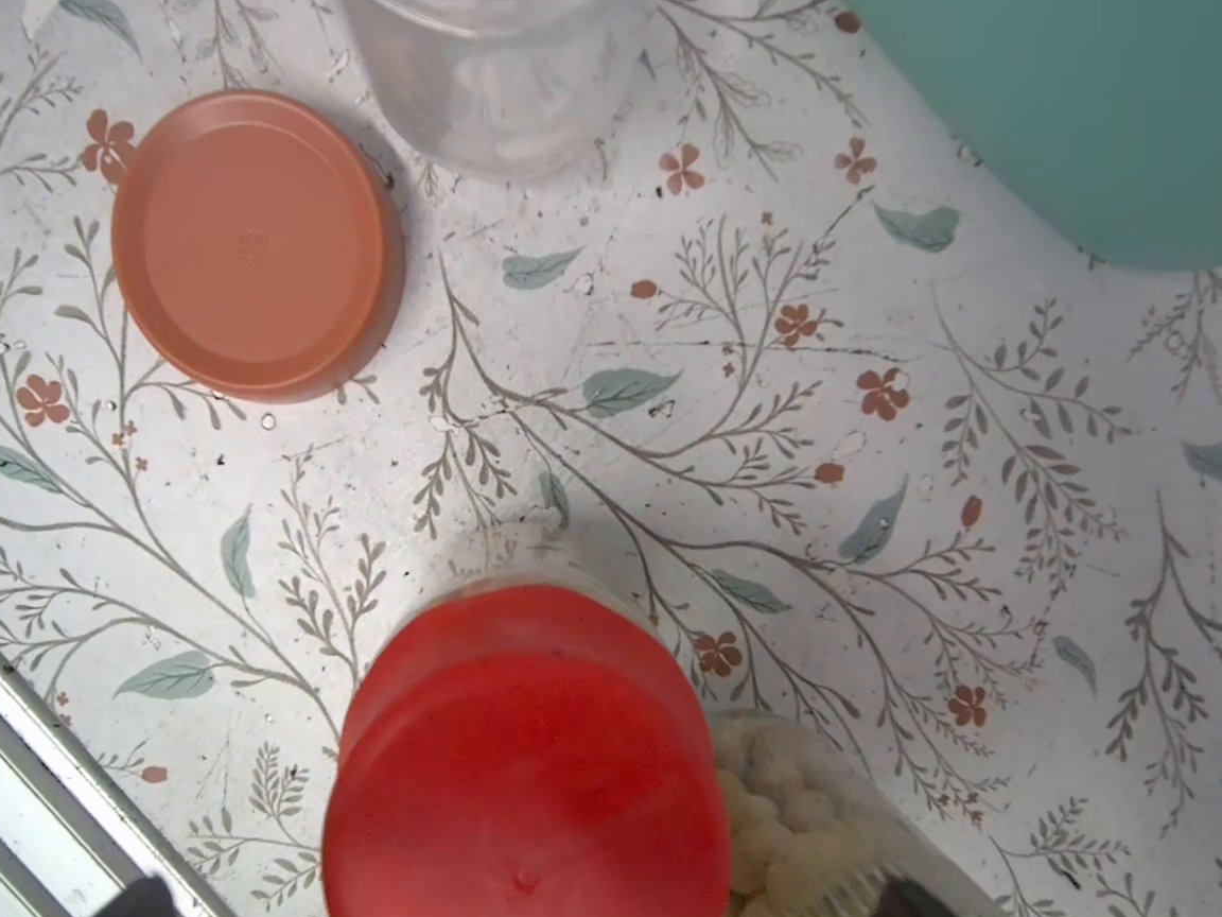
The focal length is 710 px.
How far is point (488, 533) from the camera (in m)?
0.236
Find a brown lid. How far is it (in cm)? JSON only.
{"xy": [255, 225], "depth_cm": 20.9}
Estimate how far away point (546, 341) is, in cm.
23.1
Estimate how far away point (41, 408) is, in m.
0.231
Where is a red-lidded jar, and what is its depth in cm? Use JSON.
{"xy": [524, 831], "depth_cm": 10.7}
